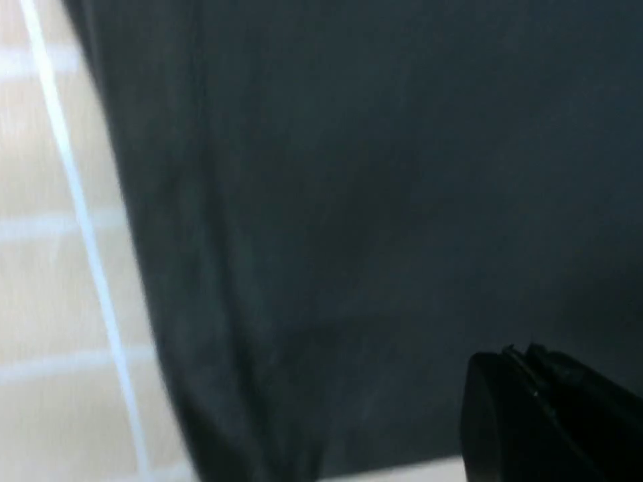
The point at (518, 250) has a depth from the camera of 15.7 cm.
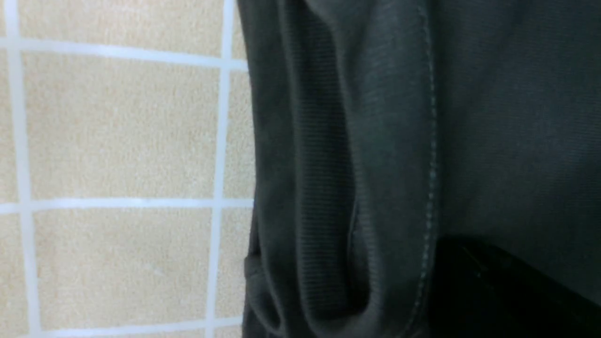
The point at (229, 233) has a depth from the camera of 12.5 cm.
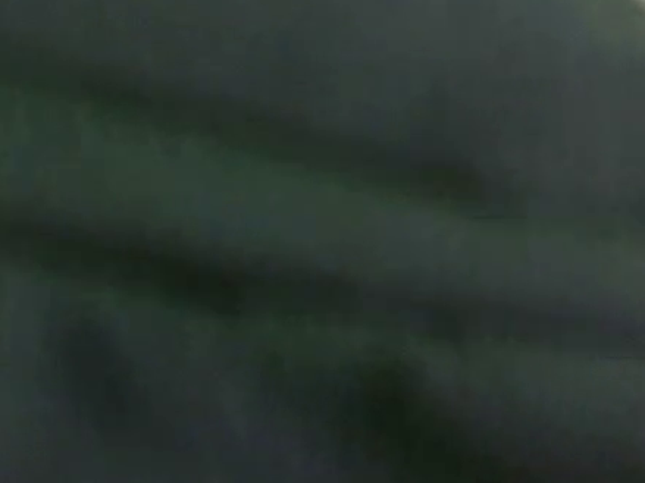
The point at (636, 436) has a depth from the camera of 12.8 cm.
